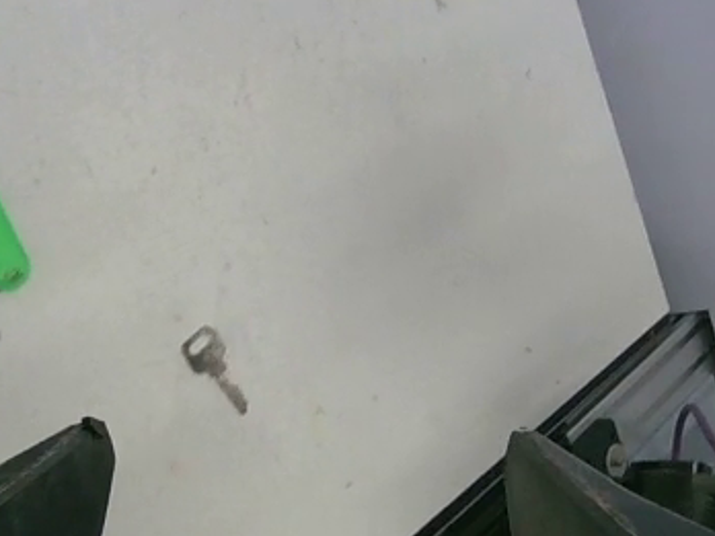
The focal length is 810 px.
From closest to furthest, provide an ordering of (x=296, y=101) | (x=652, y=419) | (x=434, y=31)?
1. (x=296, y=101)
2. (x=434, y=31)
3. (x=652, y=419)

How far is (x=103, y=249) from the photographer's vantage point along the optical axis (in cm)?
40.1

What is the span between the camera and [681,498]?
0.498 meters

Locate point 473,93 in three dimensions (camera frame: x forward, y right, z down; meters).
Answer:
(0.613, 0.085, -0.127)

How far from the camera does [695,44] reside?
706mm

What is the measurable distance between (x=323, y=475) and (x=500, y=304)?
7.99 inches

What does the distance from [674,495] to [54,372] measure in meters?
0.379

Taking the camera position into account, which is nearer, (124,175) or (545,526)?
(545,526)

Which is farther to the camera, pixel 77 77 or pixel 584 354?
pixel 584 354

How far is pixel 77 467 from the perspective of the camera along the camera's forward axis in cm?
12.7

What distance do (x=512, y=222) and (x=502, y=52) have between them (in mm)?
133

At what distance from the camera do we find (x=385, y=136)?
544 mm

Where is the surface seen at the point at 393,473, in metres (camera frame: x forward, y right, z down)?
(0.505, 0.023, 0.131)

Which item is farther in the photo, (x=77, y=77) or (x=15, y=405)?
(x=77, y=77)

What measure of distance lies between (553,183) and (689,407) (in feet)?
0.888

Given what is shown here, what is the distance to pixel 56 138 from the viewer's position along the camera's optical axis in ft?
1.290

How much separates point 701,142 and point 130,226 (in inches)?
21.10

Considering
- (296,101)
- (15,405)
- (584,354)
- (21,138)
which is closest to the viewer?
(15,405)

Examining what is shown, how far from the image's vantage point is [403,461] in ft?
1.678

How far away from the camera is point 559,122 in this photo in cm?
68.3

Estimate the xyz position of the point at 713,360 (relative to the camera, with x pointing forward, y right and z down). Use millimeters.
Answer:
(806, 354, 93)

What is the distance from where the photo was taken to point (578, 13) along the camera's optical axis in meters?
0.728

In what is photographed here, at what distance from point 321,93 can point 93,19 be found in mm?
148
